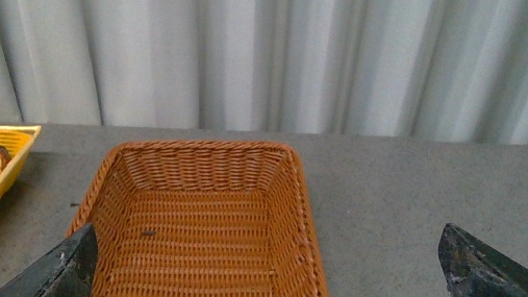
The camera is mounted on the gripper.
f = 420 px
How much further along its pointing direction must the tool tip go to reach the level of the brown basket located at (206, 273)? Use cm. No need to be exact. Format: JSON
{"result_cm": 23}
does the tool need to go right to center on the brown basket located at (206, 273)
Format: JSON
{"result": false}
